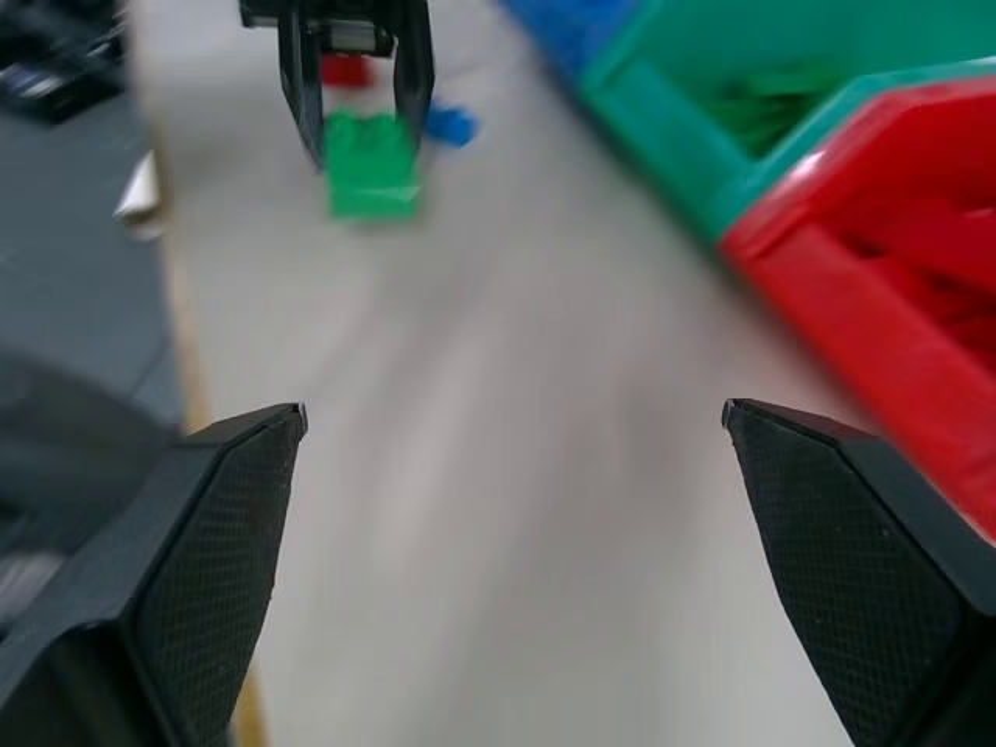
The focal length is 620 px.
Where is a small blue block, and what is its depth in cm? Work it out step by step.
Pixel: (452, 125)
Edge pixels: (448, 144), (456, 106)
Apparent size = sqrt((456 - 448)**2 + (144 - 106)**2) = 39 px
Actual size ~ 1.9 cm
Distance = focal length * actual size / apparent size = 620 * 1.9 / 39 = 30.2 cm
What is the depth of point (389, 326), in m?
0.221
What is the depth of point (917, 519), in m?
0.064
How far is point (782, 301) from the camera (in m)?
0.206
